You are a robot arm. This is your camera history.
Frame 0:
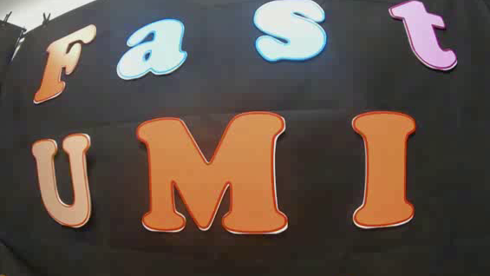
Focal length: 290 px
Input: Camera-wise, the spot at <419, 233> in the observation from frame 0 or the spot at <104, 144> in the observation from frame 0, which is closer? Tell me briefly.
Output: Closer: the spot at <419, 233> in the observation from frame 0
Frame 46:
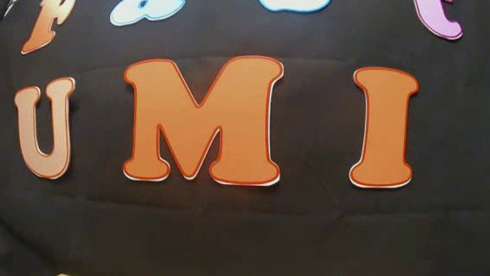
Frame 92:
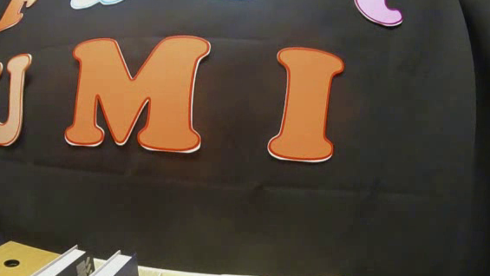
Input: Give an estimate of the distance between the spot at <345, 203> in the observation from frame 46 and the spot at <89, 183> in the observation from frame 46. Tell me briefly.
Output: Roughly 60.9 centimetres.
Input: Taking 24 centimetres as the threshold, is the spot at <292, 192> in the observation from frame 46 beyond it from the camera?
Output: yes
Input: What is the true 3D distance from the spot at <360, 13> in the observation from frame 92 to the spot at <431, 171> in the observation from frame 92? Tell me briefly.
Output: Approximately 50.7 centimetres.
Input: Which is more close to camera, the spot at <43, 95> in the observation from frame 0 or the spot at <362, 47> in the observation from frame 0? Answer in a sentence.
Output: I'd say the spot at <362, 47> in the observation from frame 0.
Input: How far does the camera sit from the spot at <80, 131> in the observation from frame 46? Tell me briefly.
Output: 59.9 centimetres.
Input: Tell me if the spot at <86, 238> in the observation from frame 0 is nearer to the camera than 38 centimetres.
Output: no
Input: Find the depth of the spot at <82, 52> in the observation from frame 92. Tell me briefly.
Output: 58.5 centimetres, roughly.
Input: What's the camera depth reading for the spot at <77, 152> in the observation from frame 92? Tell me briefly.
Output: About 59.9 centimetres from the camera.
